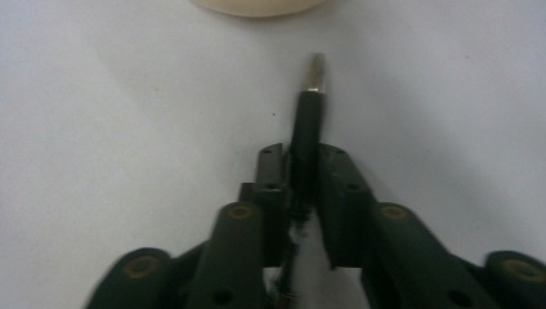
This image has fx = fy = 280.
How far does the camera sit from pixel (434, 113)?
Looks like 4.4 in.
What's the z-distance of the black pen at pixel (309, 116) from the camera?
I'd estimate 3.5 in.
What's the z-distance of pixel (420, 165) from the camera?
Roughly 4.4 in from the viewpoint.
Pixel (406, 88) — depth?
It's about 4.4 in away.
